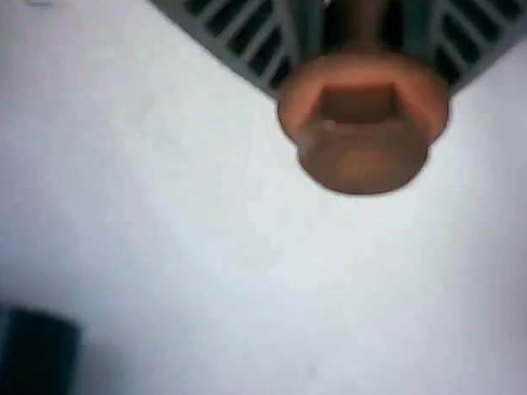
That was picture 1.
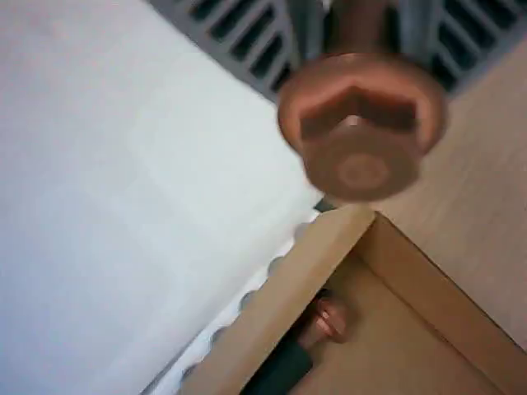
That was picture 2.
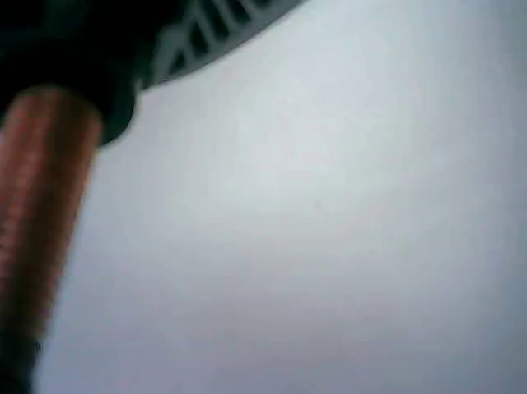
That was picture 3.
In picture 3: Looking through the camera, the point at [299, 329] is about 21.2cm away.
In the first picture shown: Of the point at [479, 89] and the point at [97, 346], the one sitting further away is the point at [97, 346].
